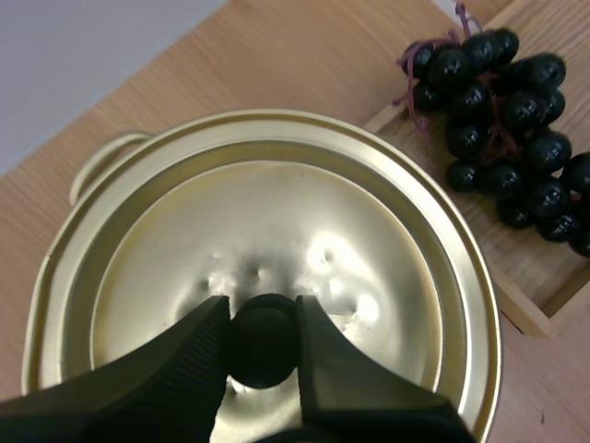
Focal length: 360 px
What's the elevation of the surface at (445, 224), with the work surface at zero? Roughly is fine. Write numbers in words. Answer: Nine centimetres
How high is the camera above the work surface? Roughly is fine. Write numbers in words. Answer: Twenty-three centimetres
